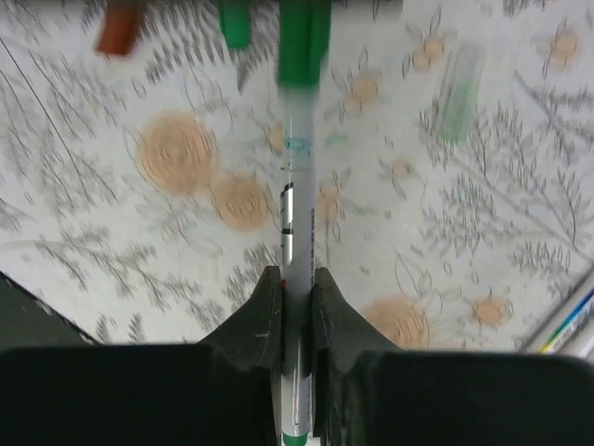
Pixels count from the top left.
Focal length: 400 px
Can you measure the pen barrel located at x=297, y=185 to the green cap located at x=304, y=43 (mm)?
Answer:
49 millimeters.
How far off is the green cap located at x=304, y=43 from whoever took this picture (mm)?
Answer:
92 millimeters.
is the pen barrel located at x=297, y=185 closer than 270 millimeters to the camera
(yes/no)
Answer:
Yes.
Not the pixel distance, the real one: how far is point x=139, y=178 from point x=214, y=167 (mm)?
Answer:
40 millimeters.
